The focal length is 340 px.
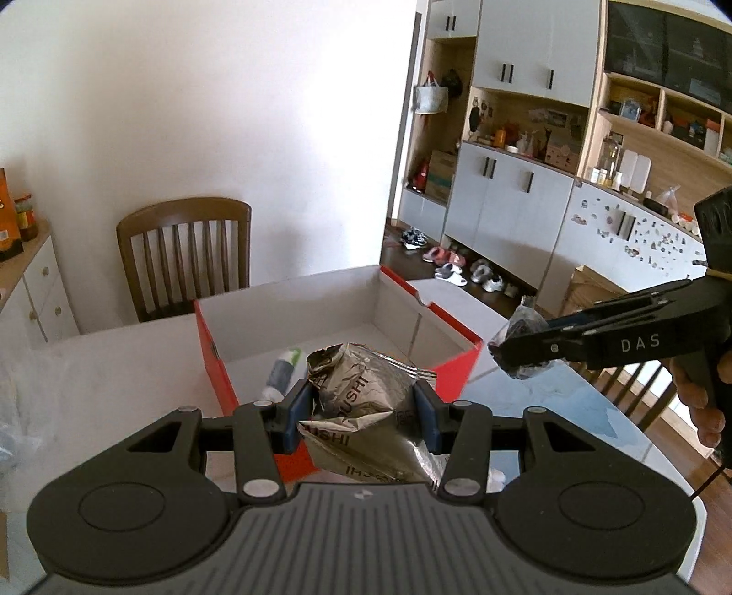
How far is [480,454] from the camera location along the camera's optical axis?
0.235 ft

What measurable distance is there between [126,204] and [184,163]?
227 millimetres

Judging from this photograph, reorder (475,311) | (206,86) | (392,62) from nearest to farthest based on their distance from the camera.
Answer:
(475,311)
(206,86)
(392,62)

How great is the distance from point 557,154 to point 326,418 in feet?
7.973

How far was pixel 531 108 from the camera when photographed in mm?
2069

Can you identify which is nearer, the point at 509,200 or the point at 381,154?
the point at 381,154

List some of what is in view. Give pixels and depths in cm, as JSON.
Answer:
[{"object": "open red box", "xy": [215, 362], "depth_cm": 31.3}, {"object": "crumpled silver foil packet", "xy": [366, 412], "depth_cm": 12.8}]

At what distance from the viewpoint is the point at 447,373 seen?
1.185 ft

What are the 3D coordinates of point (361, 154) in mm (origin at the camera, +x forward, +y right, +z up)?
(1216, -1, 571)

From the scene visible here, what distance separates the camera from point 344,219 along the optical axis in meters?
1.335

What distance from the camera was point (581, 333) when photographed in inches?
5.99

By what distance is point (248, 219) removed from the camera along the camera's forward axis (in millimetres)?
1056

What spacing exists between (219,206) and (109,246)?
41.1 cm

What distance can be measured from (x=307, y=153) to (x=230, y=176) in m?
0.280

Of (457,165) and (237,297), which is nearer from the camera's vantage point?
(237,297)

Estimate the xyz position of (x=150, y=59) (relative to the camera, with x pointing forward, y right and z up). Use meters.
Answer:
(0.663, -0.618, 0.721)

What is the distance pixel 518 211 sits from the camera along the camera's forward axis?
6.946 feet

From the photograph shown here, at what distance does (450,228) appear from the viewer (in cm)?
272.9
